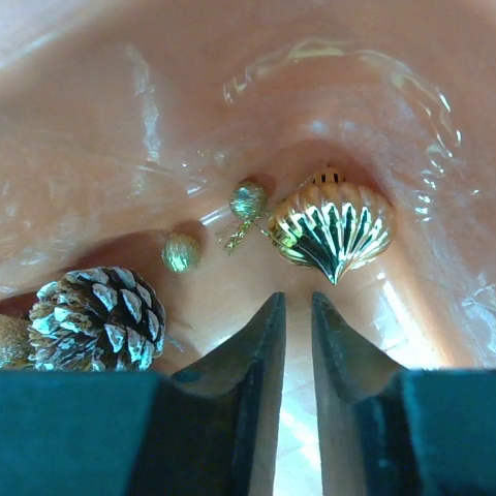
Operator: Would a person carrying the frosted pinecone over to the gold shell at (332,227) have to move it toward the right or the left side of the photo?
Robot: Right.
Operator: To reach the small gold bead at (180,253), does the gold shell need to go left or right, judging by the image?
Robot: Left.
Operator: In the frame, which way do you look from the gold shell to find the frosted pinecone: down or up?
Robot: Down.
